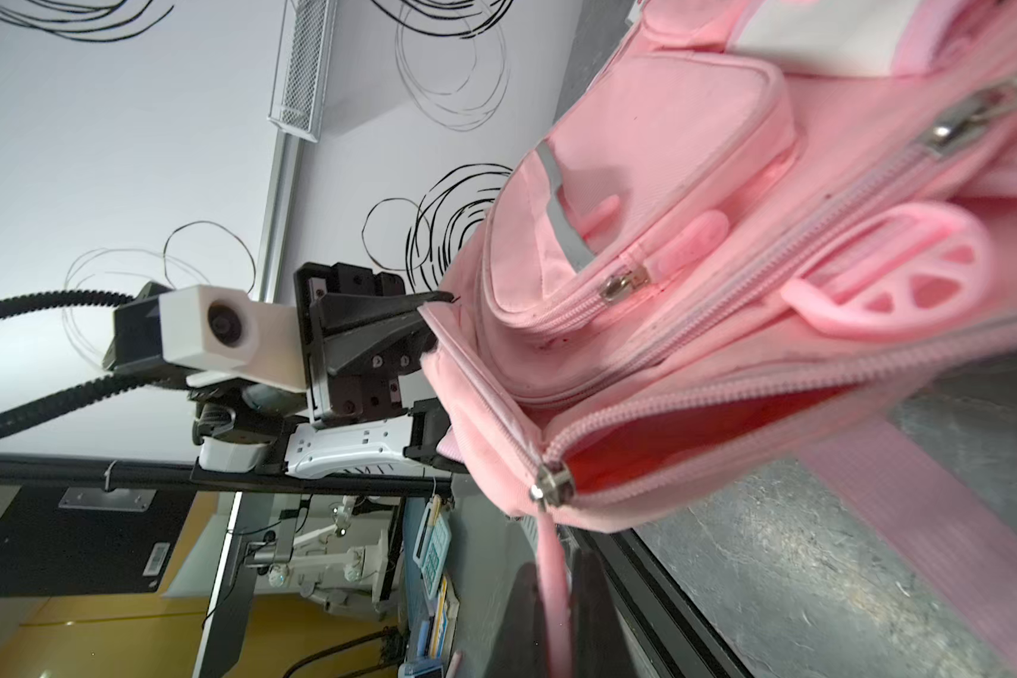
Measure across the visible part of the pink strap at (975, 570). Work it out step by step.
True size ≈ 3.6 cm
Edges: (947, 600), (1013, 532)
Size in pixels = √((1013 − 947)² + (600 − 532)²) = 95 px
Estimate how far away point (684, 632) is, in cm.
27.7
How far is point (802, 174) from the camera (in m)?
0.116
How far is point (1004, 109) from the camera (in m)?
0.085
